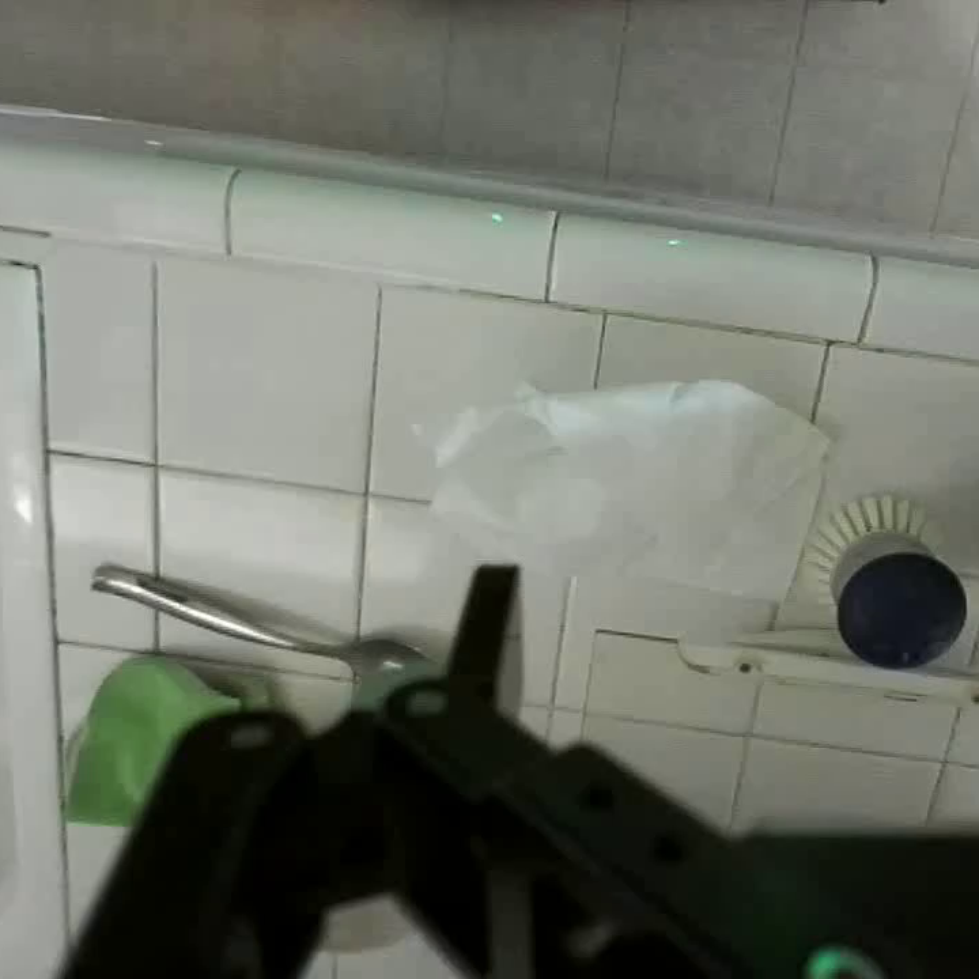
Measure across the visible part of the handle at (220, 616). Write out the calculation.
True size: about 13.5 cm
Edges: (93, 572), (331, 655)
Apparent size = sqrt((331 - 93)^2 + (655 - 572)^2) = 252 px
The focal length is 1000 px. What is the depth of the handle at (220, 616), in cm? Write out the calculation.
Depth = focal length * true size / apparent size = 1000 * 13.5 / 252 = 53.6 cm
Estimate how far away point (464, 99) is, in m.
1.344
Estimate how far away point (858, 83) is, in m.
1.336
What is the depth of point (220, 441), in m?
0.519
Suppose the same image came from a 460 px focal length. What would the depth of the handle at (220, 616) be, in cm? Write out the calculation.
Depth = focal length * true size / apparent size = 460 * 13.5 / 252 = 24.6 cm
